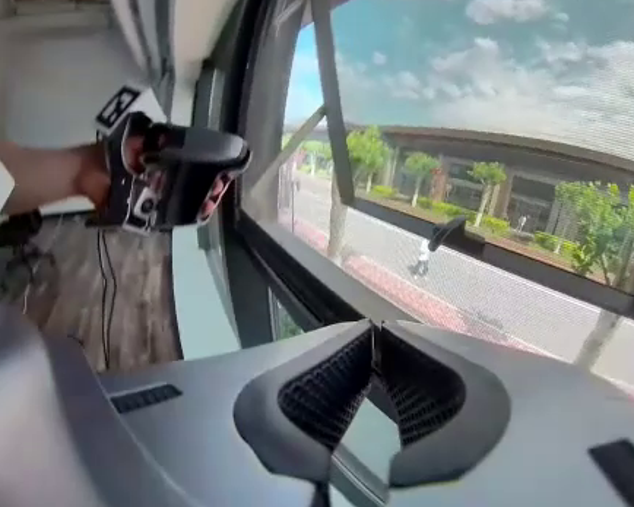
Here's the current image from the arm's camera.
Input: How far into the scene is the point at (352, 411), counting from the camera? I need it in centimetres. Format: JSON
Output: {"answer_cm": 10.0}
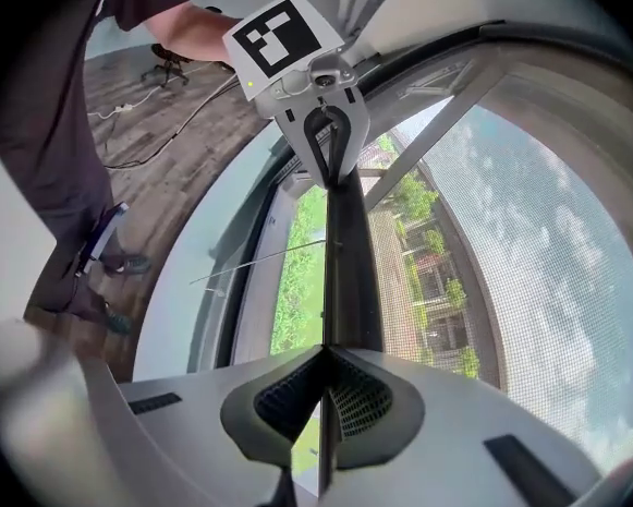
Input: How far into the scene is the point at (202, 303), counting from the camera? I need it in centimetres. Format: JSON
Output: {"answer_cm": 90.3}
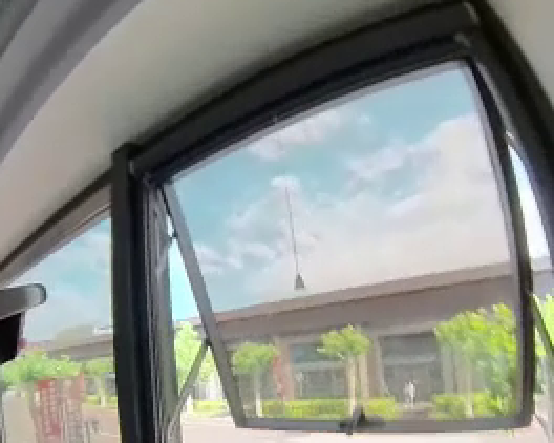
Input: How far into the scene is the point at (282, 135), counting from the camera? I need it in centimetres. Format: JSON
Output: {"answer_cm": 73.1}
